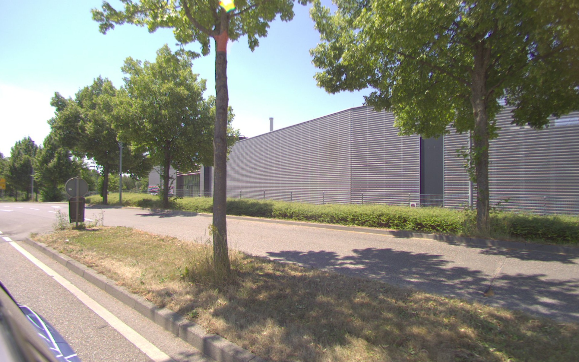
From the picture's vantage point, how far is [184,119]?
57.2 ft

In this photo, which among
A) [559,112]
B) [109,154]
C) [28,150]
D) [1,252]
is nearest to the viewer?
[1,252]

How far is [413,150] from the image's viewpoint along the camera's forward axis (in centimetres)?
1984

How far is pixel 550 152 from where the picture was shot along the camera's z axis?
50.5ft

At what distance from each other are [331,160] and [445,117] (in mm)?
14836

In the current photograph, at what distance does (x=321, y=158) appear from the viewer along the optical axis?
25.8 m

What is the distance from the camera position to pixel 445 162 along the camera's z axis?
18.6 m

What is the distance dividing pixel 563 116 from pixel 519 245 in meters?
5.36

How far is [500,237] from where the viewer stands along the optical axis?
698cm

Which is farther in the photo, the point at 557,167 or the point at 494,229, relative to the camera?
the point at 557,167

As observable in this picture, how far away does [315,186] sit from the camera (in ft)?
86.6

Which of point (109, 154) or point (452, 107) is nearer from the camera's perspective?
point (452, 107)

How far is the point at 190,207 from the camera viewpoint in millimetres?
22799

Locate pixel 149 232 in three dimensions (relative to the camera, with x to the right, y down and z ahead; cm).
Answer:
(-450, 168, 997)

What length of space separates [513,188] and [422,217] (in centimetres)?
819

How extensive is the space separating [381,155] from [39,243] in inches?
757

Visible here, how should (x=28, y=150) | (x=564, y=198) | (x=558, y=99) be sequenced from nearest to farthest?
(x=558, y=99)
(x=564, y=198)
(x=28, y=150)

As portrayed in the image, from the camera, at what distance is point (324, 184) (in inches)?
996

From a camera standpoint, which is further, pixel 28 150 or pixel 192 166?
pixel 28 150

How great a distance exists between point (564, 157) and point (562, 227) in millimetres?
8182

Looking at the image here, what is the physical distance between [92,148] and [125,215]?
10.0m

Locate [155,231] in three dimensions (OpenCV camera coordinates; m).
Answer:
(-4.33, 1.68, 10.03)

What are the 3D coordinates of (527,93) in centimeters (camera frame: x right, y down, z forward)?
(719, -248, 891)
